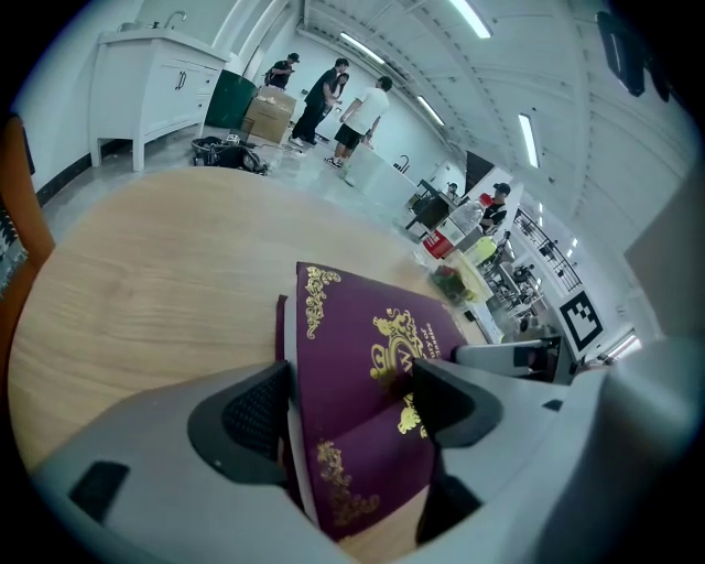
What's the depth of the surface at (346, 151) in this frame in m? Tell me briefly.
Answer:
Looks like 2.4 meters.
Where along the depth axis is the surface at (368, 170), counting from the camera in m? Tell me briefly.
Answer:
2.1 meters.
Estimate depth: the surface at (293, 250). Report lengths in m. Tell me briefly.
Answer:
Depth: 0.2 meters.
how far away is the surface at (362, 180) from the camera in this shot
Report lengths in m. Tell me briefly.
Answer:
The surface at (362, 180) sits about 2.2 meters away.
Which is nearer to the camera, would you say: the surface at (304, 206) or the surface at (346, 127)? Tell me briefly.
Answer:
The surface at (304, 206) is closer.
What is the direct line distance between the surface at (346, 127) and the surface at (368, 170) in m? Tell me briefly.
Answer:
I'd say 0.8 meters.
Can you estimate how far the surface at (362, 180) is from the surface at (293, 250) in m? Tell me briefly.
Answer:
2.5 meters or so.
